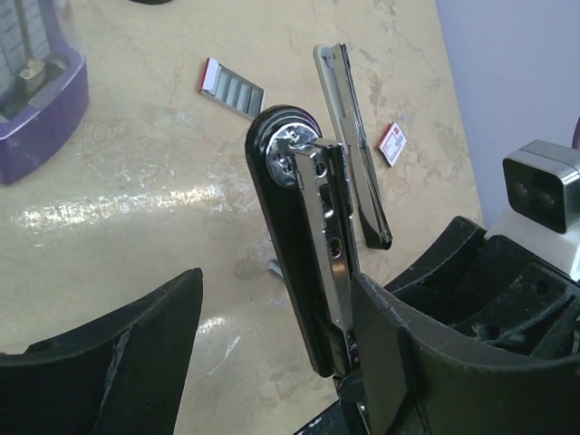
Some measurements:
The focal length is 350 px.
* **the purple wedge-shaped case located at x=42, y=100 left or right of hand:** Left.
* **the small pink-and-white card offset from the fingertips along pointing direction:** 367mm.
* **gripper lateral delta to the small pink-and-white card:** 162mm right.
* **axial distance tip to the purple wedge-shaped case:** 113mm.
